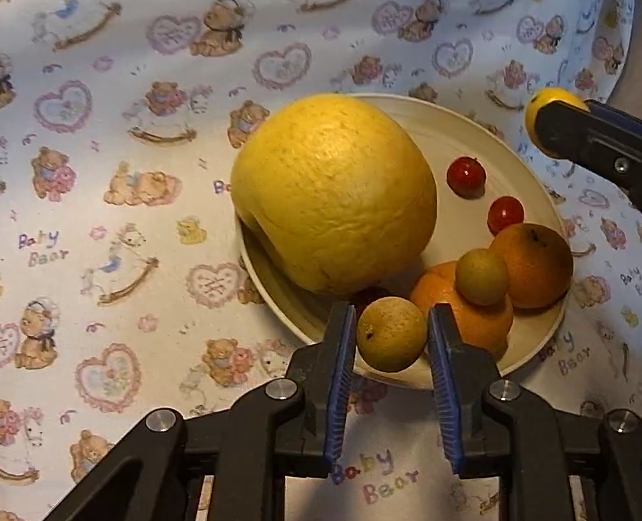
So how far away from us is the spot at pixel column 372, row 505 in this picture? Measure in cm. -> 15.3 cm from the camera.
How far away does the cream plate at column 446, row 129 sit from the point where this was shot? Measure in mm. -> The cream plate at column 446, row 129 sits about 258 mm away.
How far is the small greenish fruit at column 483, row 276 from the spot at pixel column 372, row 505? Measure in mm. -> Looks like 114 mm.
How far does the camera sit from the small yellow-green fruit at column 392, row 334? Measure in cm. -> Roughly 11.1 cm from the viewpoint.
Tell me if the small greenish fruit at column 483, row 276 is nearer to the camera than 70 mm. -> No
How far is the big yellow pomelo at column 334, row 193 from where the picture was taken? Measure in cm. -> 13.5 cm, roughly.
